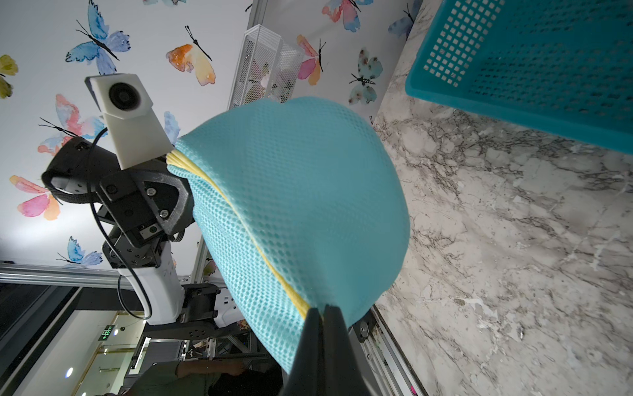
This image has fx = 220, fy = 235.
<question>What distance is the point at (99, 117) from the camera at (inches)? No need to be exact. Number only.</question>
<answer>22</answer>
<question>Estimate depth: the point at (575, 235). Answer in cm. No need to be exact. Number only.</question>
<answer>26</answer>
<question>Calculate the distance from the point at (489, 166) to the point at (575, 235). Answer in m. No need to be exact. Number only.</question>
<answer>0.13</answer>
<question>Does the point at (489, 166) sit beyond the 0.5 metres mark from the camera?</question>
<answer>No.</answer>
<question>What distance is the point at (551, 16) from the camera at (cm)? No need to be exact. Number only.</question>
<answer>32</answer>
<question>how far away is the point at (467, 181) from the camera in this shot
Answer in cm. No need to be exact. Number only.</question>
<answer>38</answer>
